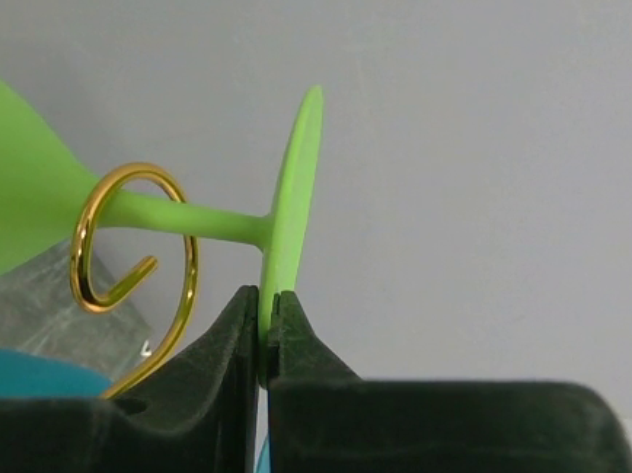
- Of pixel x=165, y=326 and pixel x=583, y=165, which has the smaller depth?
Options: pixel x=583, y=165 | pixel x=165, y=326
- pixel x=583, y=165
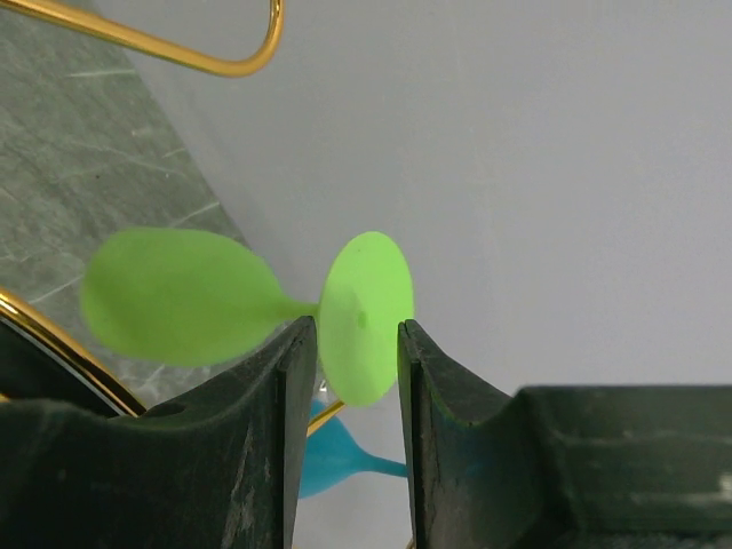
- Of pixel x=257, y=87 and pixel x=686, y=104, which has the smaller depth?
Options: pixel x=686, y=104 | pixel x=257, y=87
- pixel x=686, y=104
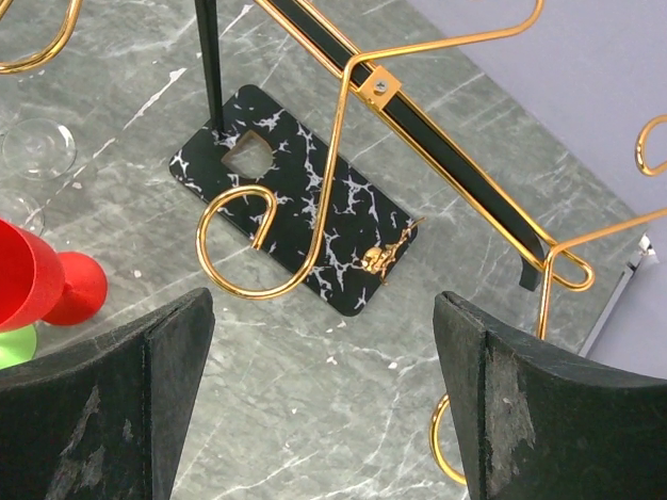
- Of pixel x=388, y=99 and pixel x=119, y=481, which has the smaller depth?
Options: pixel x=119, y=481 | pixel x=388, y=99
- pixel x=119, y=481
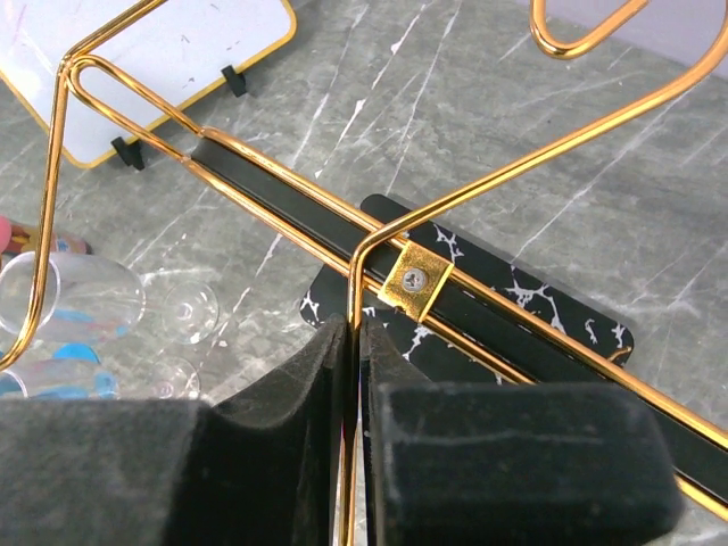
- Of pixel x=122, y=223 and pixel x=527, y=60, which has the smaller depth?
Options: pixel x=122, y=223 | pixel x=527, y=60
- pixel x=527, y=60
